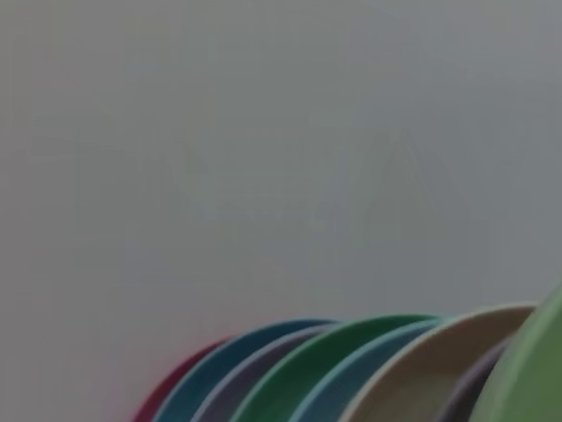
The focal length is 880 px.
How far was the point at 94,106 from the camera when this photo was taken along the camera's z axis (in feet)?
1.428

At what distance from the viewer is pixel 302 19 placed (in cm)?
46.7

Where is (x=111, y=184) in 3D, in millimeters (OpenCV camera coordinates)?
(-84, -13, 433)

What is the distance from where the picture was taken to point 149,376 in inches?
16.47

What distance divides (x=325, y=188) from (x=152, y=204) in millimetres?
90

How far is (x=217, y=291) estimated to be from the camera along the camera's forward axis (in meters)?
0.438

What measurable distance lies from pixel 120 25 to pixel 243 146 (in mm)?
88

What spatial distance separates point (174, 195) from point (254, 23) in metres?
0.102

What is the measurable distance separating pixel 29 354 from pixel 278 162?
156 millimetres

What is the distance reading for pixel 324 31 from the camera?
468 mm

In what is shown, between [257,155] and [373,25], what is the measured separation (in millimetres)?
94

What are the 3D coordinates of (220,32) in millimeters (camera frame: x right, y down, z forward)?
(-32, -93, 458)

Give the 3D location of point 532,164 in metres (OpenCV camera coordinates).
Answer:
(0.131, -0.025, 0.476)

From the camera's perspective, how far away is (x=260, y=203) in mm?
450

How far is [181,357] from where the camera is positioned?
423 millimetres

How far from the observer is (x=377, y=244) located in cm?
45.8

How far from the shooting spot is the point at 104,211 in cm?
43.0

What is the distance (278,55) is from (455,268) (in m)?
0.143
